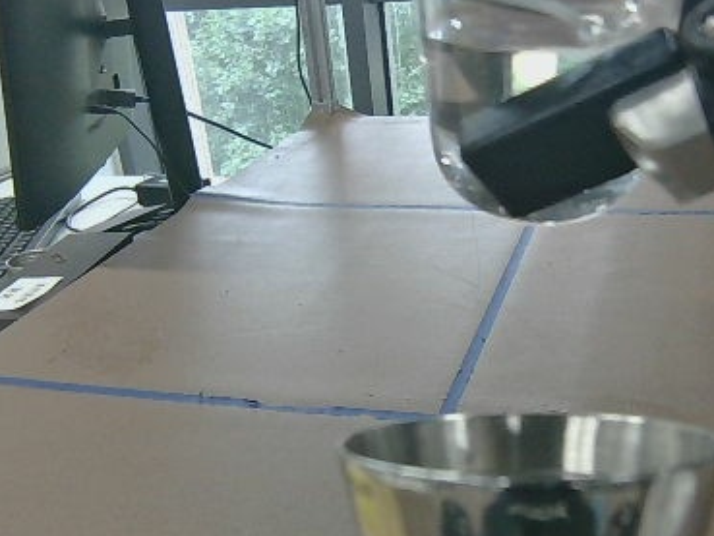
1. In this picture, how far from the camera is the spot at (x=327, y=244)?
~89.6 centimetres.
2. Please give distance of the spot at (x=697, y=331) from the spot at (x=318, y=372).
~28.4 centimetres.
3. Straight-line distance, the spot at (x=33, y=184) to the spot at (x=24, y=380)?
~27.8 centimetres.
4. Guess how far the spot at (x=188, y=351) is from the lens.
~71.4 centimetres.
